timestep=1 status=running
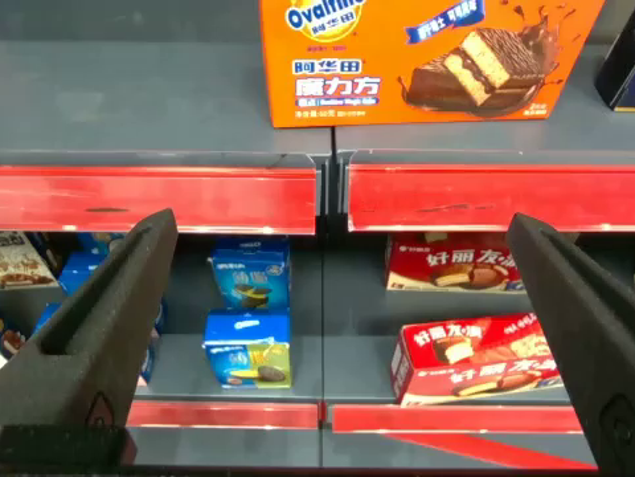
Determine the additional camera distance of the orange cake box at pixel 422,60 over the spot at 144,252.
About 5.5 inches further away.

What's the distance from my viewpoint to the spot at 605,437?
That's 3.3 inches.

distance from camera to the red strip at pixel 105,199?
10.2 inches.

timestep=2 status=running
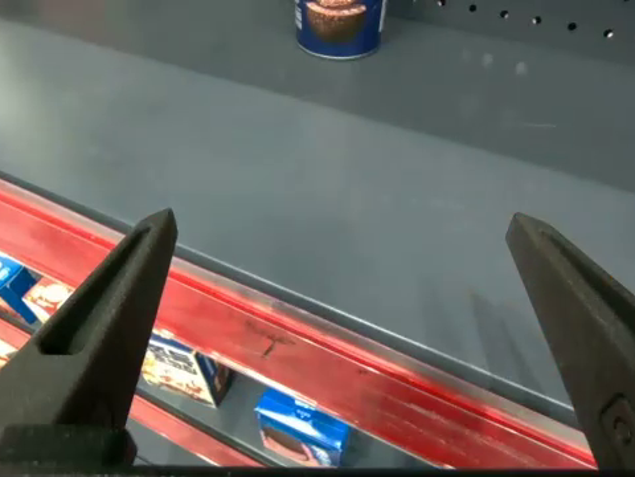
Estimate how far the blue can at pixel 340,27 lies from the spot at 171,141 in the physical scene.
Close to 5.2 inches.

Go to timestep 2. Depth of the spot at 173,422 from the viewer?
22.1 inches or so.

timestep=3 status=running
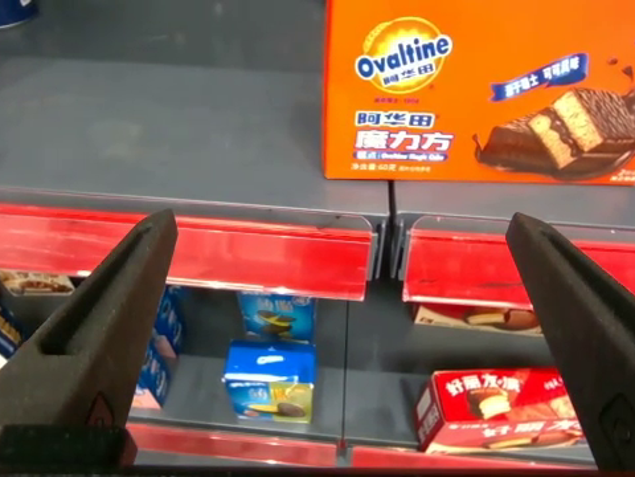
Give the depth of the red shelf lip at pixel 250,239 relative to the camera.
It's roughly 8.9 inches from the lens.

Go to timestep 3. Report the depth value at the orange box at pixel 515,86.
Close to 7.8 inches.

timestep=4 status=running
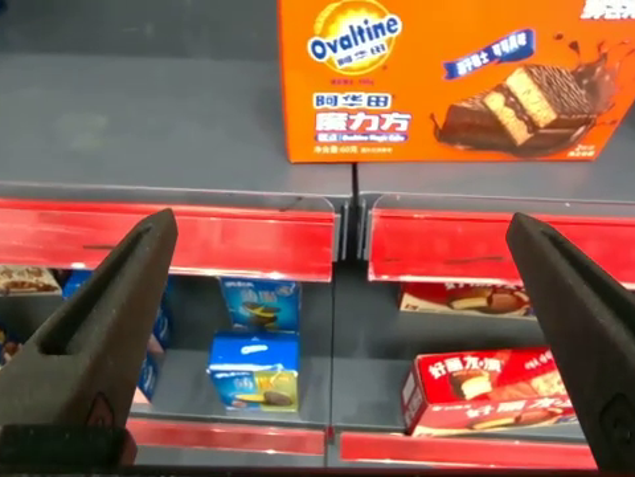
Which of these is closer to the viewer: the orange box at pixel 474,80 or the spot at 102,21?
That would be the orange box at pixel 474,80.

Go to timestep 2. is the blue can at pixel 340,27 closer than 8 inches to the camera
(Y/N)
N

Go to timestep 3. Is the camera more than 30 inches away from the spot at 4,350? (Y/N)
N

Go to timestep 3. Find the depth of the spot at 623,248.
It's 8.7 inches away.

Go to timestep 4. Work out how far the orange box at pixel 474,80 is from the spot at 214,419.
Estimated: 19.5 inches.

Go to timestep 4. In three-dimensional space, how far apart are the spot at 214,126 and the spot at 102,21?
6.9 inches

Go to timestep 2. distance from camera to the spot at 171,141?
About 9.5 inches.

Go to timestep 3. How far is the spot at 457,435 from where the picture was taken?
18.9 inches.

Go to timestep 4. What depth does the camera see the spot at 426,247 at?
It's about 9.1 inches away.

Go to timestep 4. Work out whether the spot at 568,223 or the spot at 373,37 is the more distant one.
I think the spot at 568,223.

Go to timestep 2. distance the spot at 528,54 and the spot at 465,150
4.5 inches or so.

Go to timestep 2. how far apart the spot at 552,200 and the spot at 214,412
Roughly 18.6 inches.

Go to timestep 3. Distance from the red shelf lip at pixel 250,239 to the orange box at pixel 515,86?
They're about 5.7 inches apart.

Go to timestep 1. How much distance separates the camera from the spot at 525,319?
I'd estimate 20.4 inches.

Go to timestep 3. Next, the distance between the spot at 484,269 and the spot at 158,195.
It's about 6.9 inches.

